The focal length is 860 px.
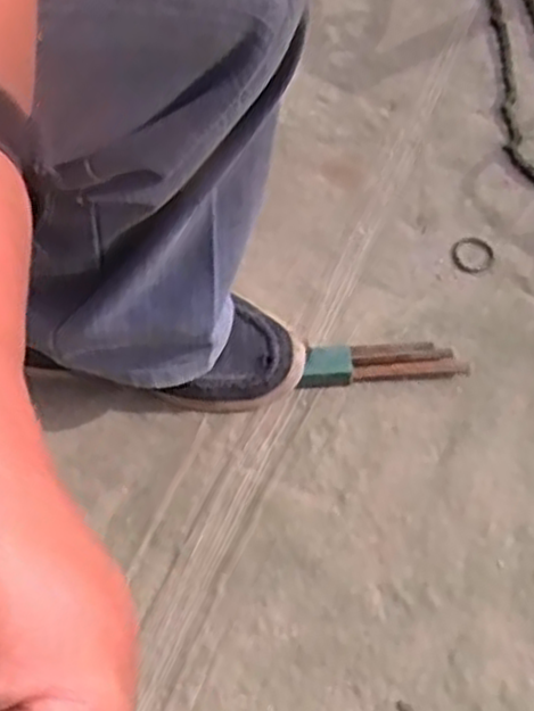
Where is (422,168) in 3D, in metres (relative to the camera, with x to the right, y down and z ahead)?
(0.147, -0.175, 0.810)

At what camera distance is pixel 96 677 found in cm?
17.2

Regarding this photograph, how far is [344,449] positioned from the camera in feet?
2.311

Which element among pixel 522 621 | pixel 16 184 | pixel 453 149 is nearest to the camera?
pixel 16 184

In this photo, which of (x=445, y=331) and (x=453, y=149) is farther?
(x=453, y=149)

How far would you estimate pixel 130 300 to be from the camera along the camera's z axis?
55.1 cm

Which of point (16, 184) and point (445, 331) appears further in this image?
point (445, 331)

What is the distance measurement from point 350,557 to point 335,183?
13.78 inches

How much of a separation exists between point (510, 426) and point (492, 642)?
0.169m

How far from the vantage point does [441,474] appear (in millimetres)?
685

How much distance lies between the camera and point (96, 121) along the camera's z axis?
36.0 centimetres

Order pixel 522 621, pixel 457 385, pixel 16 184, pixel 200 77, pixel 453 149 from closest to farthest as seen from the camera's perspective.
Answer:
pixel 16 184 < pixel 200 77 < pixel 522 621 < pixel 457 385 < pixel 453 149

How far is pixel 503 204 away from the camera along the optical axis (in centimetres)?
77.7

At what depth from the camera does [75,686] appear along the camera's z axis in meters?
0.170

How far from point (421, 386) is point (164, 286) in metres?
0.264

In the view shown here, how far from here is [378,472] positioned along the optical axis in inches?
27.19

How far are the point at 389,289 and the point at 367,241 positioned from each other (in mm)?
51

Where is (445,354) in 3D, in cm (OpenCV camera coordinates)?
(15.0, -0.1, 71.9)

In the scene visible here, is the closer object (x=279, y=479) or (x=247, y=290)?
(x=279, y=479)

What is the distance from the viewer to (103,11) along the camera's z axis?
0.313 m

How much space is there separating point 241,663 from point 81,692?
0.500 metres

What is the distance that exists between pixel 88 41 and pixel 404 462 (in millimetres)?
454

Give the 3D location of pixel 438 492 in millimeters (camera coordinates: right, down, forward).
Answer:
(137, 109, 682)
